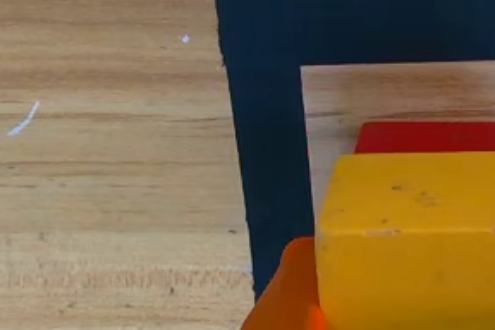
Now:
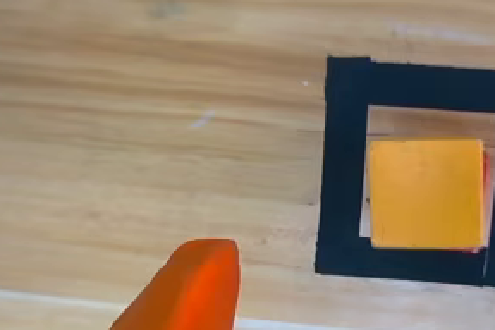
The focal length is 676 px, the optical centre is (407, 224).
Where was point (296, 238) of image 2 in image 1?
[221, 281]
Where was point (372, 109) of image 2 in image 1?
[308, 72]
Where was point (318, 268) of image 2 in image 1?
hidden
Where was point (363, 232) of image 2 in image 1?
hidden
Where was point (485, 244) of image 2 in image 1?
out of view
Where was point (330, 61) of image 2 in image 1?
out of view
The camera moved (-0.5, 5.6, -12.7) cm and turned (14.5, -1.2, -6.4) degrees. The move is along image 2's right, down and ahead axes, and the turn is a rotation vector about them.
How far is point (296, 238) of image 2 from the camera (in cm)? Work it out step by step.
In image 1: (221, 281)
Lens distortion: small
Without the rotation = (221, 281) rotated by (-14.5, 1.2, 6.4) degrees = (212, 438)
Shift in y = 438 - 238 = 200 px
Pixels from centre = 438 - 224 = 214 px
Depth = (focal length * move down - pixels from centre * move ahead) / shift = (676 * 5.6 - 214 * (-12.7)) / 200 = (3785.6 - (-2717.8)) / 200 = 6503.4 / 200 = 32.5 cm
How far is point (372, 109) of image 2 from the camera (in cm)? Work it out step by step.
In image 1: (308, 72)
Lens distortion: small
Without the rotation = (308, 72) rotated by (-14.5, 1.2, 6.4) degrees = (332, 236)
Shift in y = 236 - 109 = 127 px
Pixels from centre = 236 - 224 = 12 px
Depth = (focal length * move down - pixels from centre * move ahead) / shift = (676 * 5.6 - 12 * (-12.7)) / 127 = (3785.6 - (-152.4)) / 127 = 3938 / 127 = 31.0 cm
